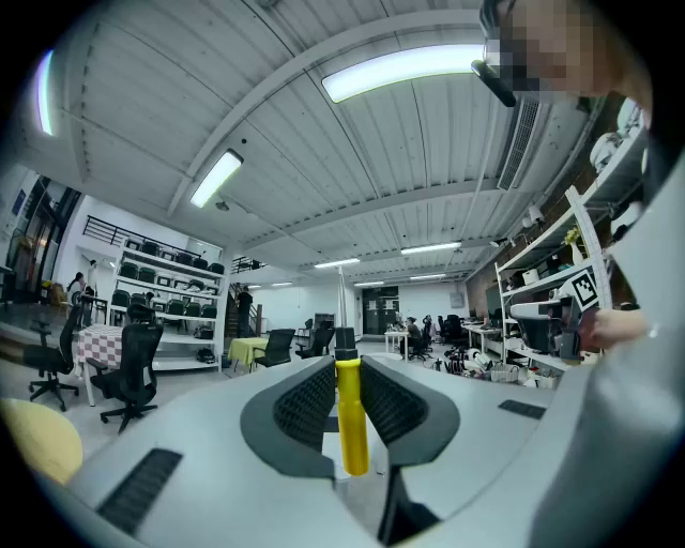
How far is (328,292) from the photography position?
570.1 cm

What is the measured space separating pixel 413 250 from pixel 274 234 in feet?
9.78

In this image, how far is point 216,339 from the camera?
2.75 meters

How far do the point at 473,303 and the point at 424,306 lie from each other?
1817 millimetres

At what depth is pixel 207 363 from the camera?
2243 mm

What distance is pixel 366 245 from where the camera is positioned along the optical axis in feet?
13.21

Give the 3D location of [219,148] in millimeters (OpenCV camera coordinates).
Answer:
(-1416, -1454, 1259)

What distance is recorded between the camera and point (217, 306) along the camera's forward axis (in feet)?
9.58

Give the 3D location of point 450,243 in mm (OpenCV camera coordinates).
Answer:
(2054, -660, 2841)

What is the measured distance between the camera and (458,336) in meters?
4.25

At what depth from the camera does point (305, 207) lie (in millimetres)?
2551

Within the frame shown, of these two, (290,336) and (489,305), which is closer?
(290,336)

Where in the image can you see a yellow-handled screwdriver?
(350, 411)

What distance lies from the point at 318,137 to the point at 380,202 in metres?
1.28

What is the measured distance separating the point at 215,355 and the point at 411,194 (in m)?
4.64

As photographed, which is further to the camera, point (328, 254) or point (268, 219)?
point (328, 254)

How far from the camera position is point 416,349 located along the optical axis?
419.3cm

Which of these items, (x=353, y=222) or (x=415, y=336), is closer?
(x=353, y=222)
